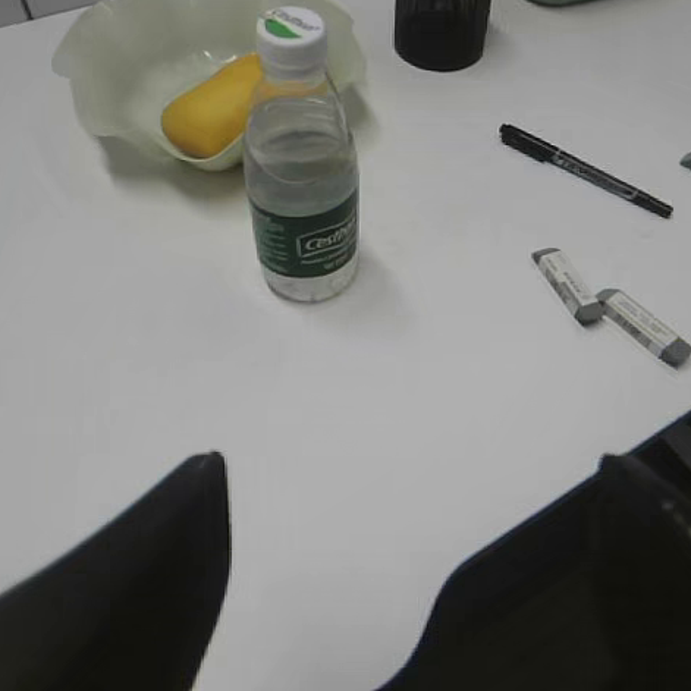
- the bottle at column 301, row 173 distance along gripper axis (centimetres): 26.0
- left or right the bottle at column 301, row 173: left
